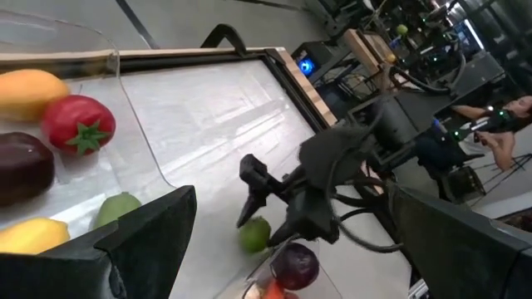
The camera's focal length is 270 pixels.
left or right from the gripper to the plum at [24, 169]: left
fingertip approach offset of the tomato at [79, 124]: 17.5 centimeters
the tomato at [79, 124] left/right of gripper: left
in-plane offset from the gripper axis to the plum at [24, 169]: left 22.7 centimeters, down 4.0 centimeters
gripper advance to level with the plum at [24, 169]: 12.0 centimeters
